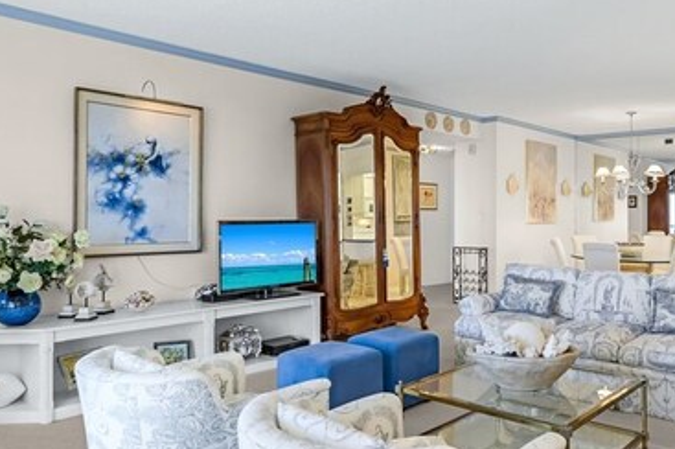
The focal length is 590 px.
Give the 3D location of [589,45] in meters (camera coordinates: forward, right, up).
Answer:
(4.33, 1.96, 1.40)

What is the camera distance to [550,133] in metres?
8.56

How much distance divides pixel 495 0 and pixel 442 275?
6775 mm

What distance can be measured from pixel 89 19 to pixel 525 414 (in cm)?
377

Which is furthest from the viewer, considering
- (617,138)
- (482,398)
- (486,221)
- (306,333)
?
(617,138)

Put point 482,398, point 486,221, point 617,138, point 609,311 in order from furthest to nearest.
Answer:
point 617,138, point 486,221, point 609,311, point 482,398

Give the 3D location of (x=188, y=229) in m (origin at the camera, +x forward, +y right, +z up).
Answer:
(4.94, -1.15, -0.04)

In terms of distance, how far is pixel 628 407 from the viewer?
3.35 metres

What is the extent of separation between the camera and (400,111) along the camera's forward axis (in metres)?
6.56

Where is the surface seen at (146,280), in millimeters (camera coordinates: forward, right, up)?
(4761, -1411, -430)

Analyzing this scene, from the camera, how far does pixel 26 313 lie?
388cm

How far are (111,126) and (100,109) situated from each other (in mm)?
130

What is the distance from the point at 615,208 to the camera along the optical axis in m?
10.4

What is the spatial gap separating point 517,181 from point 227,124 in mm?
4318

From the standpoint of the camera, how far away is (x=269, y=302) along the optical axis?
4.82 meters

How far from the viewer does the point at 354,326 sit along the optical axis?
5384mm

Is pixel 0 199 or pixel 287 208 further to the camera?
pixel 287 208

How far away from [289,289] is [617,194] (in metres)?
7.68

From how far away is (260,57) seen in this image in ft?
16.7

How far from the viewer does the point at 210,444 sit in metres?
1.97

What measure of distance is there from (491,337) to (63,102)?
132 inches

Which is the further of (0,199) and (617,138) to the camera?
(617,138)

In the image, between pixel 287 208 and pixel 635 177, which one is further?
pixel 635 177
